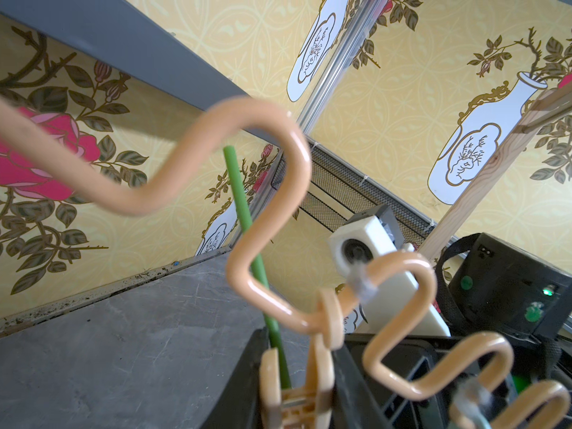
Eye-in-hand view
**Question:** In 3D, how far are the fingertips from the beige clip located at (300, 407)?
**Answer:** 2.4 cm

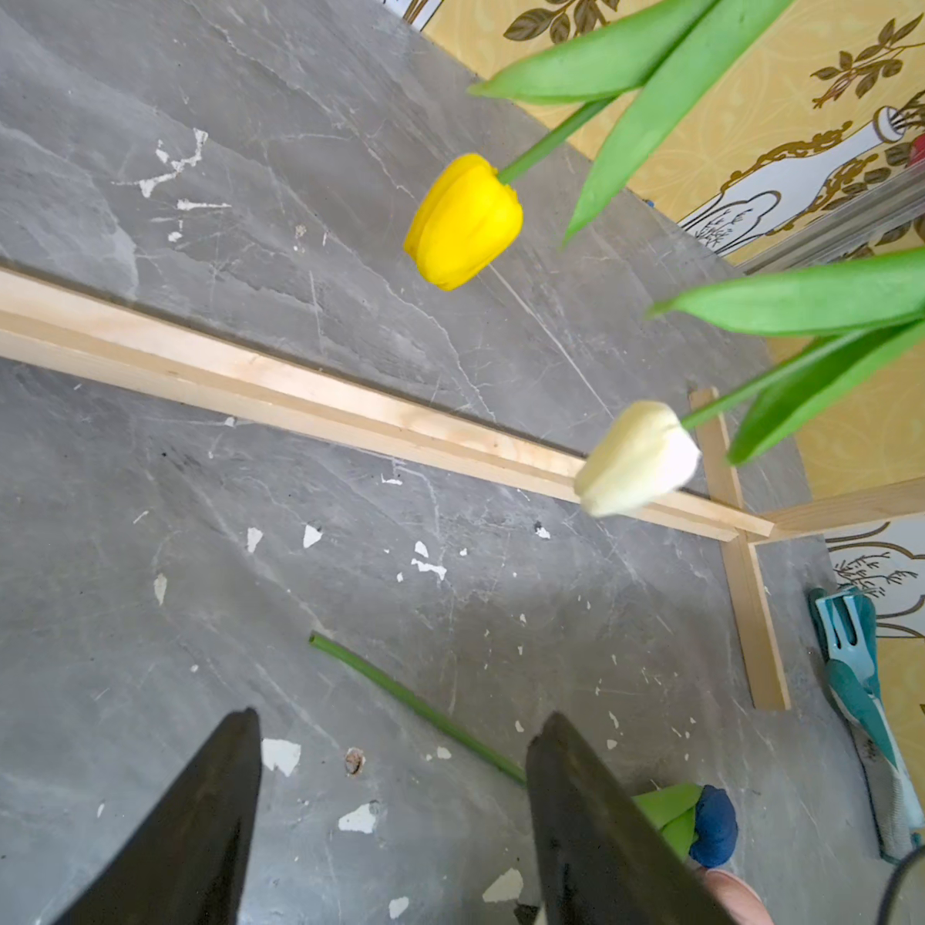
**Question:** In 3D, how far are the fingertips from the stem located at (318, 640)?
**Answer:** 14.7 cm

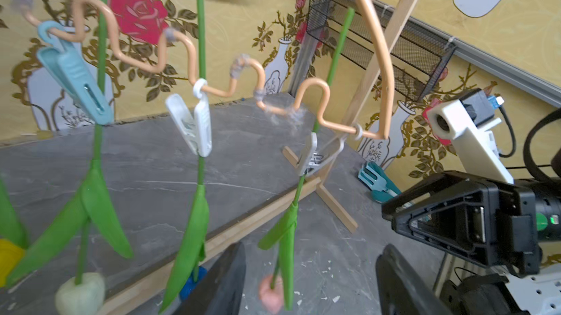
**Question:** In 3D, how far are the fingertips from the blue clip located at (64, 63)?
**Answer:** 20.2 cm

